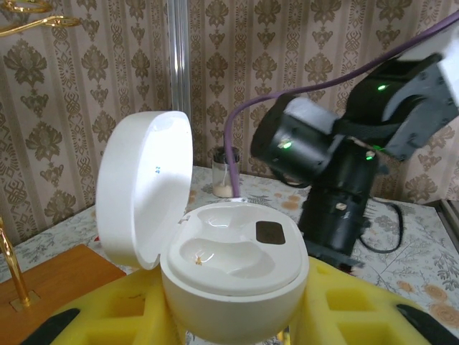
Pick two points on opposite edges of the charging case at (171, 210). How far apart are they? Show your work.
Physical span ≈ 5.9 cm
Edge pixels: (107, 146), (287, 324)
Span in pixels = sqrt((287 - 107)^2 + (324 - 146)^2) = 253 px
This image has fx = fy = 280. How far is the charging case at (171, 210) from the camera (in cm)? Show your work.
Depth = focal length * physical span / span in pixels = 280 * 5.9 / 253 = 6.5 cm
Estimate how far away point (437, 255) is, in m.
0.472
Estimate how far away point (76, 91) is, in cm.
55.8
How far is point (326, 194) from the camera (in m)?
0.263
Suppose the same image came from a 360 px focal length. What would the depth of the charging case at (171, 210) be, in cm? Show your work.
Depth = focal length * physical span / span in pixels = 360 * 5.9 / 253 = 8.4 cm
